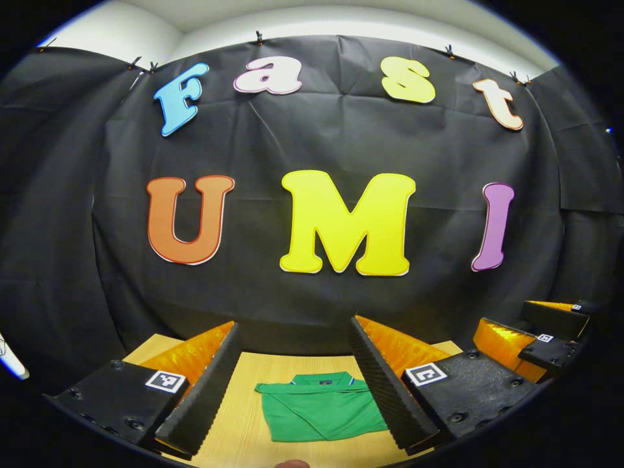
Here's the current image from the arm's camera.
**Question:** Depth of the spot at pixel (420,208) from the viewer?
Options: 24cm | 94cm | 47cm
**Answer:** 47cm

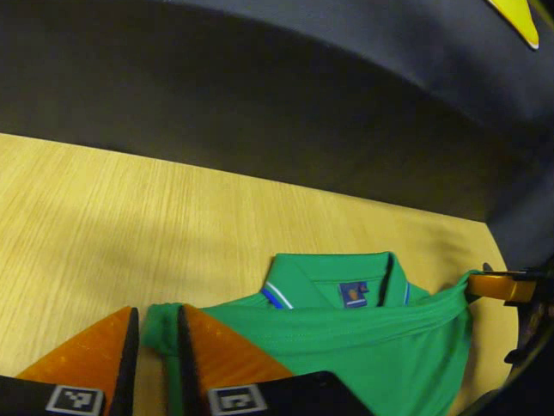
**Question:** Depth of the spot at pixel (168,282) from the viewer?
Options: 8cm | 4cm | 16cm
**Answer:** 16cm

